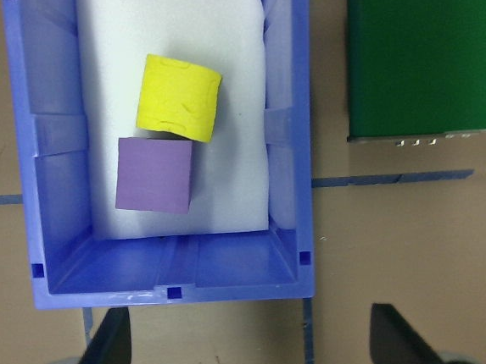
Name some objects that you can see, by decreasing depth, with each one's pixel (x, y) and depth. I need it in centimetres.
1. purple cube: [154, 175], 31.3 cm
2. yellow block: [179, 97], 30.8 cm

